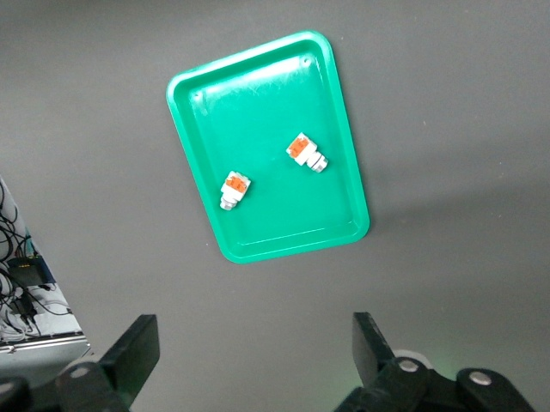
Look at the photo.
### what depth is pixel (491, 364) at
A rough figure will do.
62 centimeters

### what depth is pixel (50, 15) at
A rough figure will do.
54 centimeters

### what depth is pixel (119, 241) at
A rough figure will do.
66 centimeters

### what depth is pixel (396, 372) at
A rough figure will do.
10 centimeters

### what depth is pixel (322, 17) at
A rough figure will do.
48 centimeters

